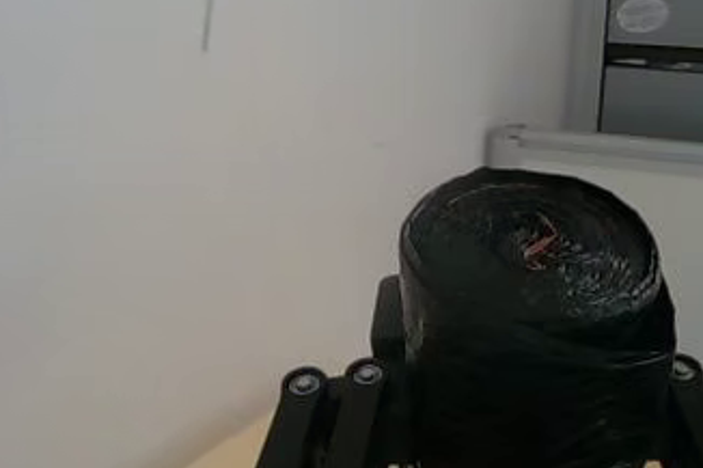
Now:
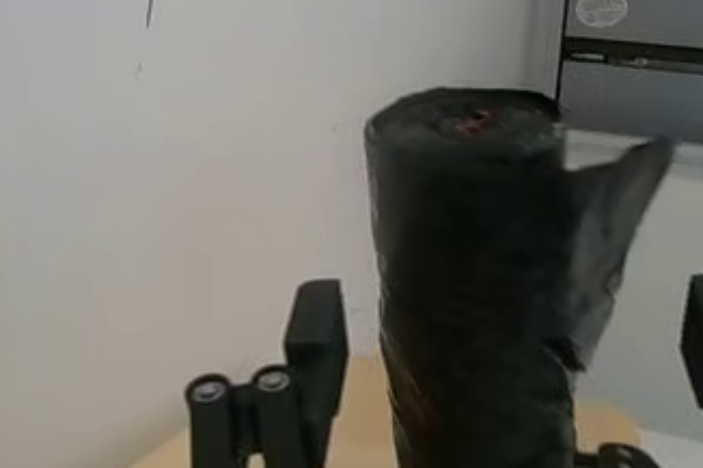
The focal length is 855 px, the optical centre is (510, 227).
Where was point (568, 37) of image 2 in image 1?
[610, 44]
